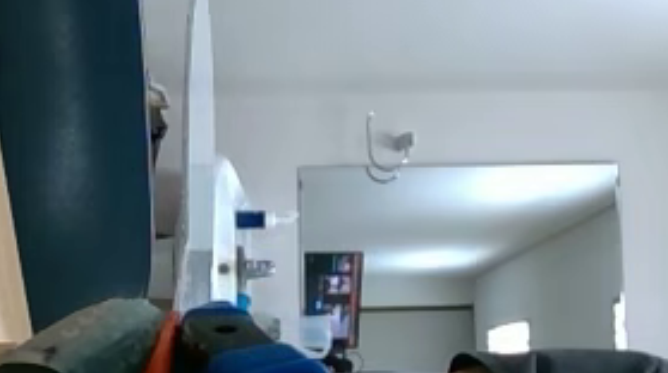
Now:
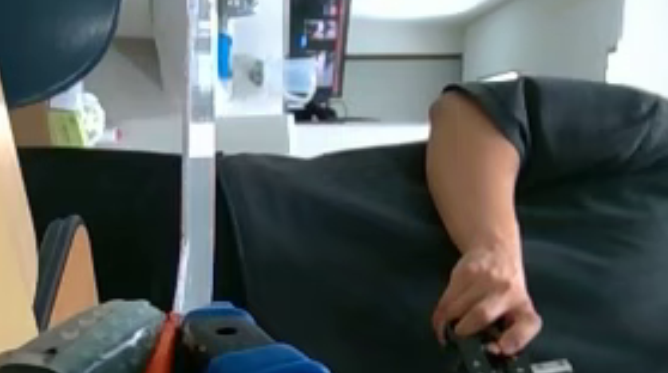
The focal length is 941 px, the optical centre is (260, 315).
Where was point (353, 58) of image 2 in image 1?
[367, 310]
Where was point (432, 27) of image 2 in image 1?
[442, 280]
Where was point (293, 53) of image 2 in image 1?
[309, 311]
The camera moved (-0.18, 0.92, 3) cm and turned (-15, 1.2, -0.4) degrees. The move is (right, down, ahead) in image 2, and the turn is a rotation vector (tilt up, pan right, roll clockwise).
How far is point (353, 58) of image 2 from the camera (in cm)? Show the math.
Same point in image 1: (367, 310)
Lens distortion: small
Without the rotation = (367, 310) rotated by (15, -1.2, 0.4) degrees = (351, 59)
Disparity in x = 351 - 353 = -2 px, too small to triangulate
Estimated depth ≈ 302.2 cm
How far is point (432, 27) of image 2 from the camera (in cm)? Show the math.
Same point in image 1: (442, 280)
Lens distortion: small
Without the rotation = (442, 280) rotated by (15, -1.2, 0.4) degrees = (430, 27)
Disparity in x = 430 - 432 = -2 px, too small to triangulate
Estimated depth ≈ 299.3 cm
